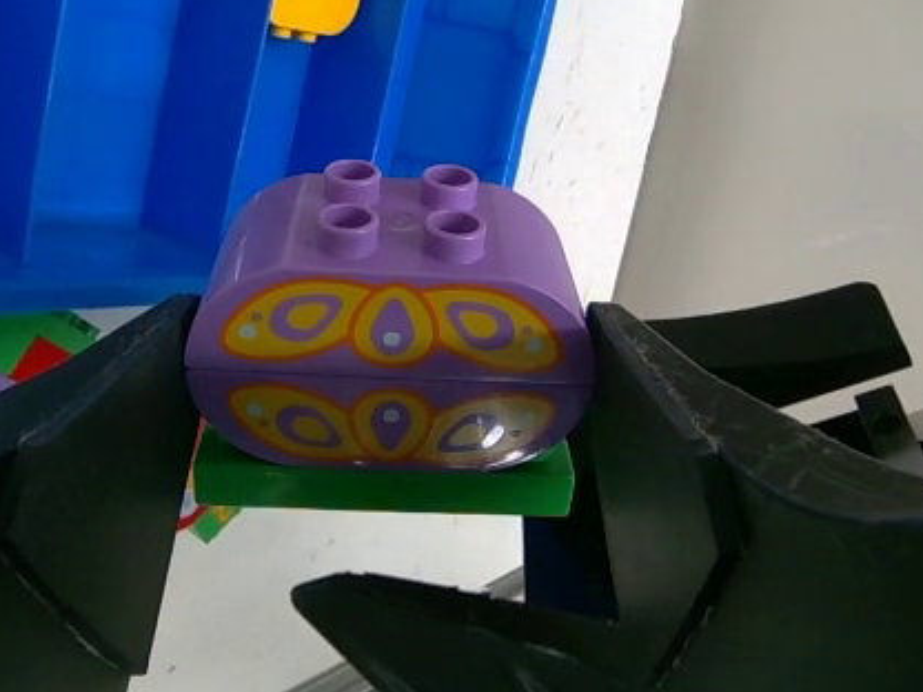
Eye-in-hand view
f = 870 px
<question>Can the hand, opened 10 centimetres, get around the purple lego at pixel (389, 322)? (Y/N)</question>
<answer>Y</answer>
